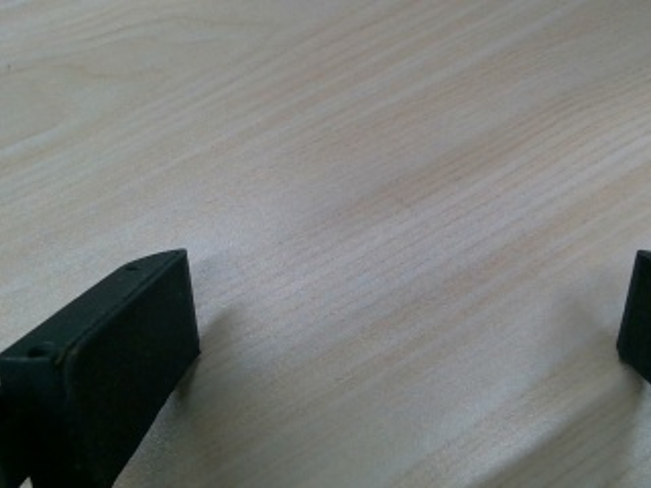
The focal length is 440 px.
(1) Camera distance of the spot at pixel (580, 169)?
1. 11.4 cm
2. 6.8 cm
3. 19.2 cm
4. 32.3 cm
Solution: 1. 11.4 cm
(2) Camera distance of the spot at pixel (151, 84)?
1. 23.2 cm
2. 38.4 cm
3. 14.0 cm
Solution: 3. 14.0 cm
(3) Camera distance of the spot at pixel (387, 324)?
1. 5.1 cm
2. 10.1 cm
3. 2.5 cm
4. 1.3 cm
Solution: 2. 10.1 cm
(4) Camera distance of the spot at pixel (501, 462)?
1. 2.3 cm
2. 17.0 cm
3. 8.7 cm
4. 4.5 cm
Solution: 3. 8.7 cm
(5) Camera distance of the spot at pixel (84, 49)?
1. 7.8 cm
2. 14.9 cm
3. 4.1 cm
Solution: 2. 14.9 cm
